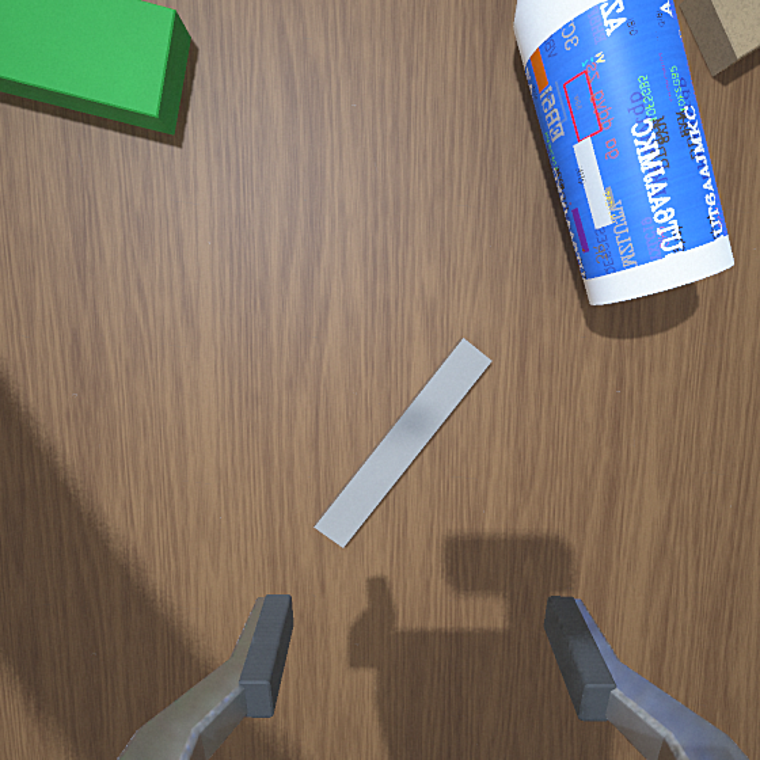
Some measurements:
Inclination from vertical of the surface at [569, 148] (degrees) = 17
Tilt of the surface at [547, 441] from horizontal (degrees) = 0
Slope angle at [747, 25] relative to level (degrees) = 0
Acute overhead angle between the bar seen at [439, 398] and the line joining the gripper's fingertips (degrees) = 52
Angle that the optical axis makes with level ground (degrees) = 83
